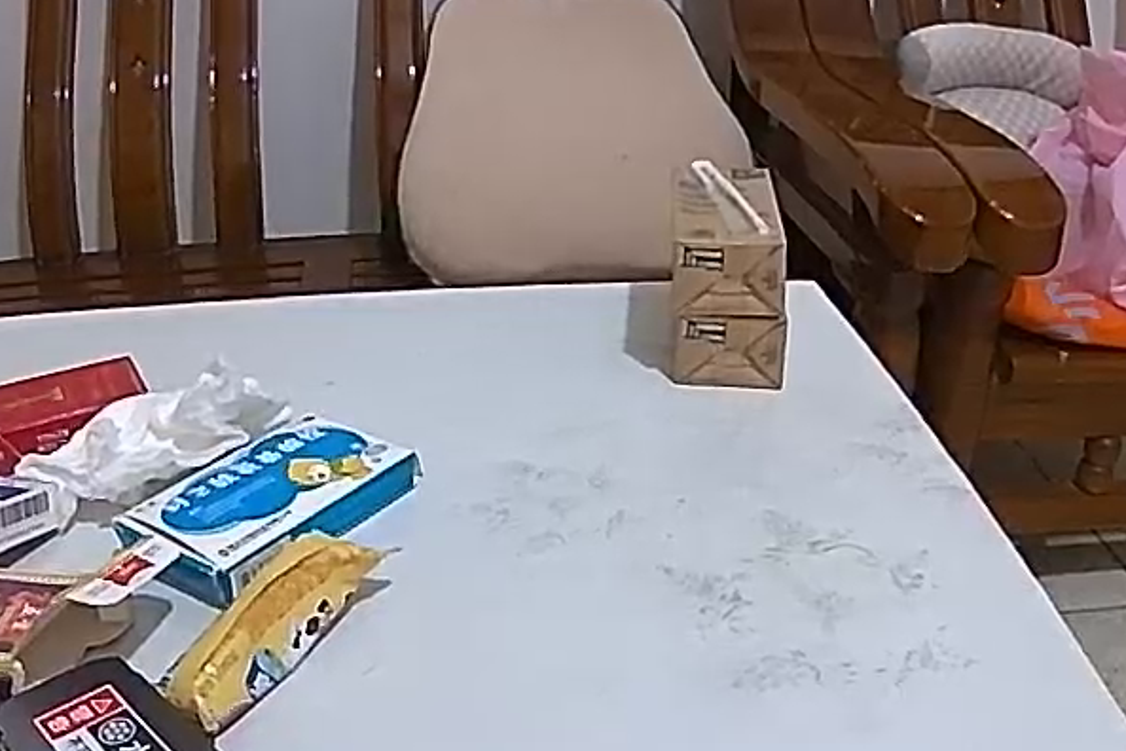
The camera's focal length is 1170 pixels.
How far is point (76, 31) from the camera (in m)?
1.39
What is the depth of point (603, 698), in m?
0.38
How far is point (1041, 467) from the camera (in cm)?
121.0
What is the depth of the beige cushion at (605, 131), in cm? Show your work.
Physical size ≈ 38.3 cm
Opposite edges: (408, 137), (739, 128)
Apparent size = √((739 − 408)² + (137 − 128)²) = 331 px
Depth = focal length × physical size ÷ apparent size = 1170 × 38.3 ÷ 331 = 135.4 cm
